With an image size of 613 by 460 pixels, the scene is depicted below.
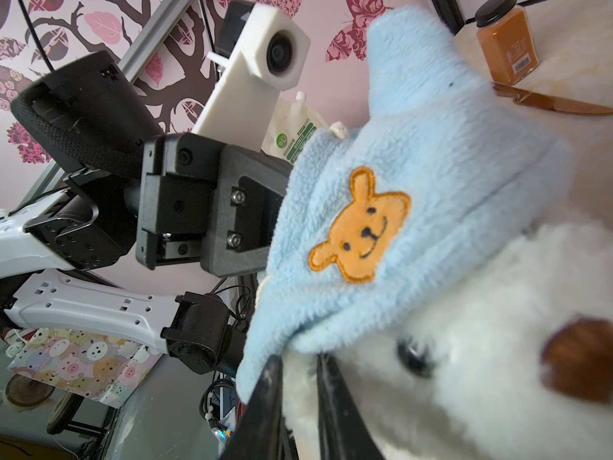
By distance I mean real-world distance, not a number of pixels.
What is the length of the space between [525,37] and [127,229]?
1.718ft

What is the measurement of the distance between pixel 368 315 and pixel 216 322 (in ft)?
1.128

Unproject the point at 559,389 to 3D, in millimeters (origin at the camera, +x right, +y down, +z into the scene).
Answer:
(56, 33, 61)

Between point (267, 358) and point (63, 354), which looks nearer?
point (267, 358)

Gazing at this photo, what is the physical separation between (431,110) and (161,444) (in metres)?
0.651

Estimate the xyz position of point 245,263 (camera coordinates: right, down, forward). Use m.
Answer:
(-0.031, 0.015, 0.131)

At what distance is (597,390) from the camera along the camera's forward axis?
0.059 metres

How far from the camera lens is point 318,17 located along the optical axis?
54.6 cm

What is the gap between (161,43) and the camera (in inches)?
18.66

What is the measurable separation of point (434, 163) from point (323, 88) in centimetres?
61.4

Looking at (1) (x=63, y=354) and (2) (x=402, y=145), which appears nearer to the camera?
(2) (x=402, y=145)

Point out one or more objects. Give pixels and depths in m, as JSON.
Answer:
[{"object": "amber jar", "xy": [508, 48], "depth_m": 0.353}, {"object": "brown knife", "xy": [554, 104], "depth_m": 0.319}]

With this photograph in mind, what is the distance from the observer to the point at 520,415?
64 mm

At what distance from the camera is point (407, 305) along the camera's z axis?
6.9cm

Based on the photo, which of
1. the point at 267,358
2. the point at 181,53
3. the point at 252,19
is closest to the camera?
the point at 267,358

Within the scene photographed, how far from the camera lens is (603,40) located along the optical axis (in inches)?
12.68

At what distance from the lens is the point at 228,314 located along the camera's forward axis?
38.9 cm

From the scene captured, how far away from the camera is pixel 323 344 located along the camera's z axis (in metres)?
0.080
